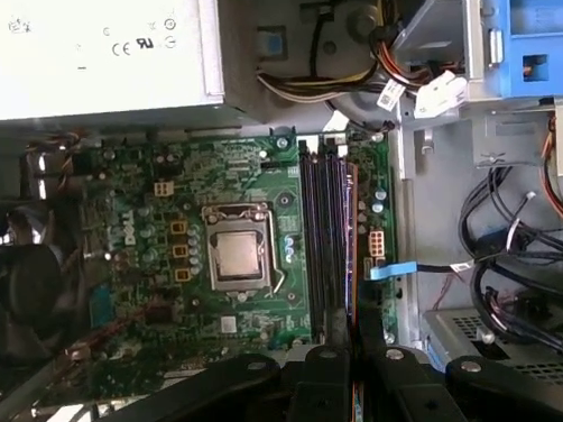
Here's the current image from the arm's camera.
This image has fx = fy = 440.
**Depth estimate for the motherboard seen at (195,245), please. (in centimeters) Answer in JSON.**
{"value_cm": 34.0}

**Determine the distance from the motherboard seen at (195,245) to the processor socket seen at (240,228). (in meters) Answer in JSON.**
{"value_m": 0.038}

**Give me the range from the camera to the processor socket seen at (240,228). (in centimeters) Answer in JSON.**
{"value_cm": 33.6}

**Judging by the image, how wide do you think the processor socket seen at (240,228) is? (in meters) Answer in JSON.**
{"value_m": 0.048}

